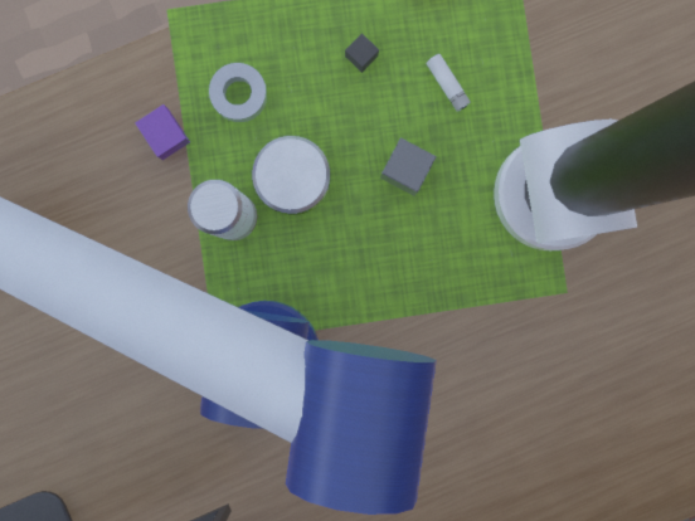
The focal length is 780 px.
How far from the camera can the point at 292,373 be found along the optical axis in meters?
0.54

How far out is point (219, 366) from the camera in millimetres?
560

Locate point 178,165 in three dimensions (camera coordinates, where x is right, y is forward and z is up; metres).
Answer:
(-0.192, 0.885, 0.108)

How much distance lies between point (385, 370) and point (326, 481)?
83mm

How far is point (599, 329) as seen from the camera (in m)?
0.88

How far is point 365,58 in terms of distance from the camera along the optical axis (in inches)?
33.86

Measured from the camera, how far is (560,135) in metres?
0.74

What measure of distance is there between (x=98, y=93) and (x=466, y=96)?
41.6cm

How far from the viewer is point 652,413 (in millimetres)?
880

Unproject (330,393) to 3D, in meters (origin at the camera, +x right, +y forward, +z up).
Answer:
(-0.011, 0.516, -0.088)

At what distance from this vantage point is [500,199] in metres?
0.85

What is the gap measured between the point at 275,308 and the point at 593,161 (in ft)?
1.24

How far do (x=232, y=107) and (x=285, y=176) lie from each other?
3.96 inches

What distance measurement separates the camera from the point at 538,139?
2.465 ft

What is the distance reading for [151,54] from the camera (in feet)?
2.91

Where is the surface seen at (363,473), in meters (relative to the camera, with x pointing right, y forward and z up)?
(0.010, 0.508, -0.139)
